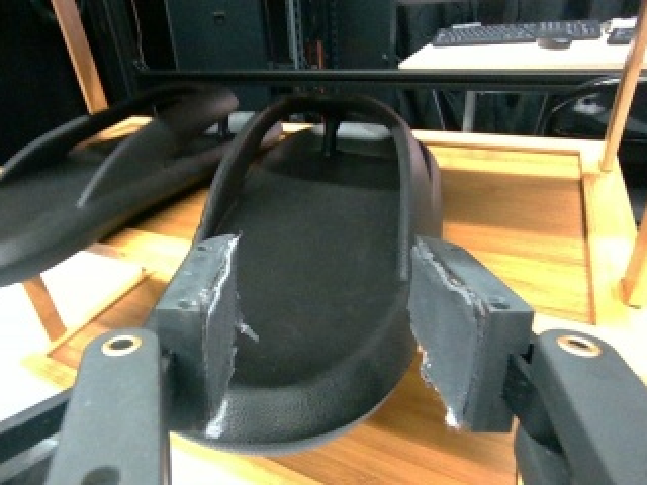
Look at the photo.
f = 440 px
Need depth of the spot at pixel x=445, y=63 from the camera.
Close to 114.3 cm.
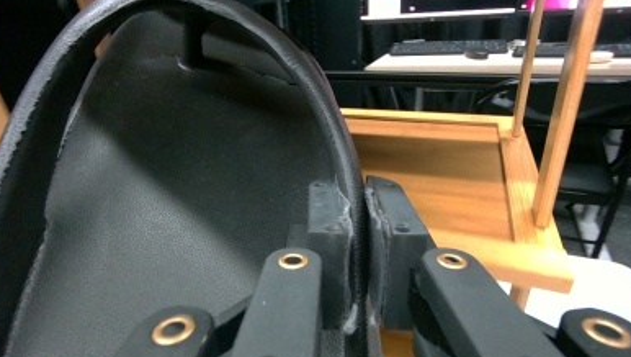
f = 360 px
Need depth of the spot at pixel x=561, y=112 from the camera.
Close to 15.0 cm.
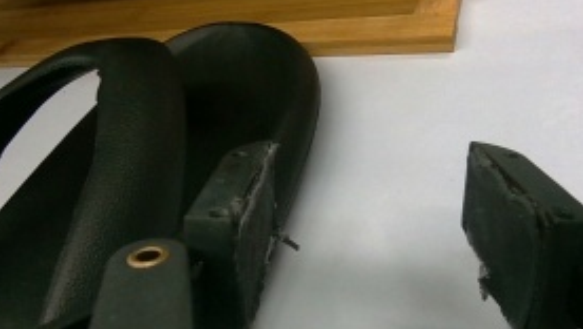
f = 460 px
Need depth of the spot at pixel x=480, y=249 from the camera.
Close to 9.1 cm.
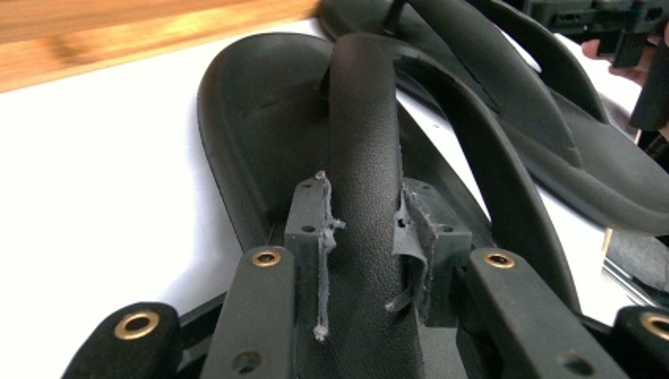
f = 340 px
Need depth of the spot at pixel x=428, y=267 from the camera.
Close to 7.9 cm.
